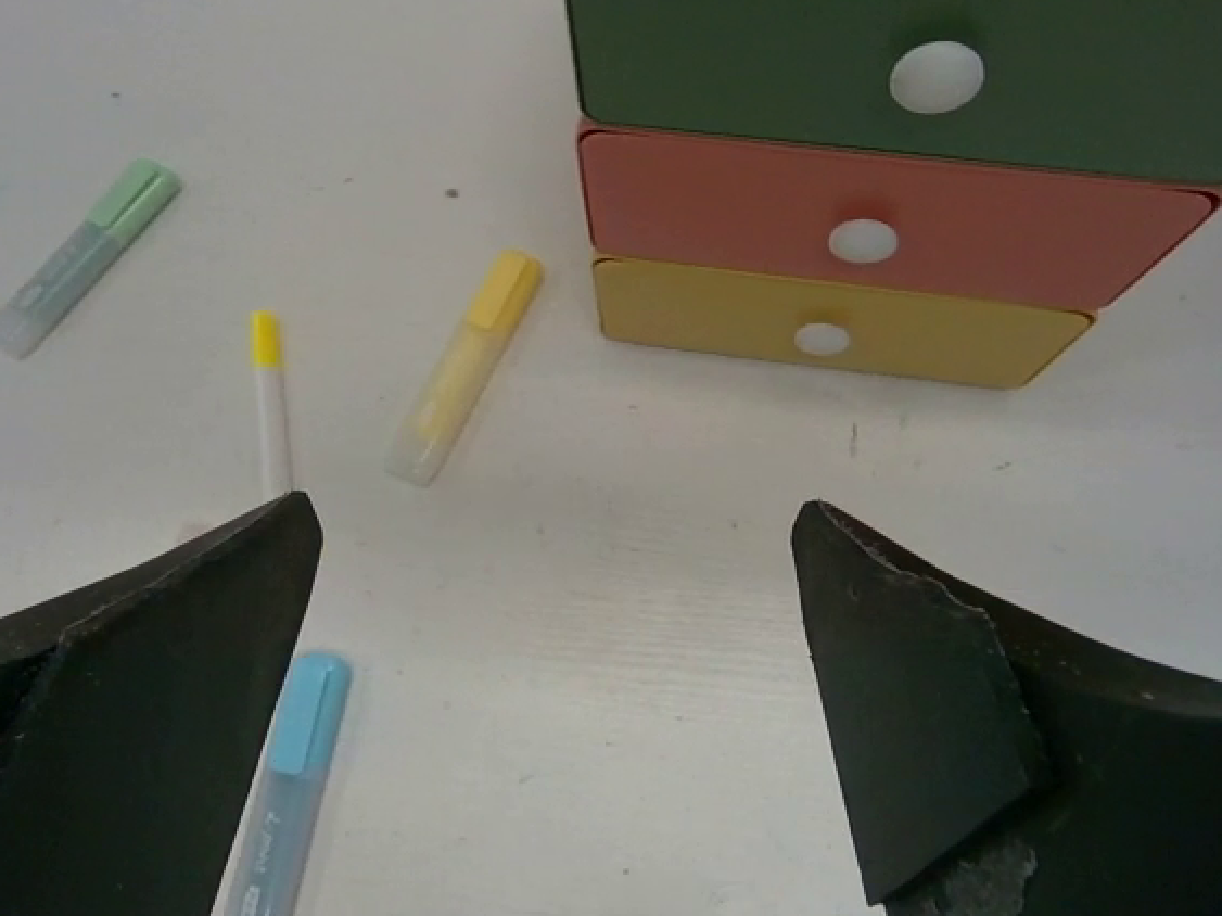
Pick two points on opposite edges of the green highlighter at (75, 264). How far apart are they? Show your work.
Real size ~ 11.8 cm
Opposite edges: (0, 347), (164, 168)
Size in the image = sqrt((164 - 0)**2 + (347 - 168)**2) = 243 px
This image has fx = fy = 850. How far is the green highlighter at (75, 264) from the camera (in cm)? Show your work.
Distance = focal length * real size / size in the image = 850 * 11.8 / 243 = 41.3 cm
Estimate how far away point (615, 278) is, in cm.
33.6
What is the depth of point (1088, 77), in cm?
20.5
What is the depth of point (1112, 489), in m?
0.36
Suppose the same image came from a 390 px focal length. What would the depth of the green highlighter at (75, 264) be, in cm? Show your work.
Distance = focal length * real size / size in the image = 390 * 11.8 / 243 = 18.9 cm
